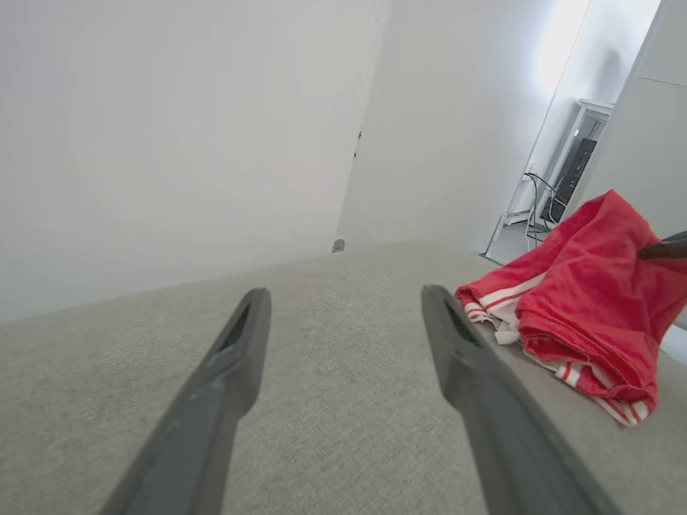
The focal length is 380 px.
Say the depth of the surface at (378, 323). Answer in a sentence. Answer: It's roughly 32 centimetres from the lens.
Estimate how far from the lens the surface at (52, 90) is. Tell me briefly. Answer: Maybe 32 centimetres.
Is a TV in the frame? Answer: no
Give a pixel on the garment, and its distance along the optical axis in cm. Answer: (589, 314), 35 centimetres
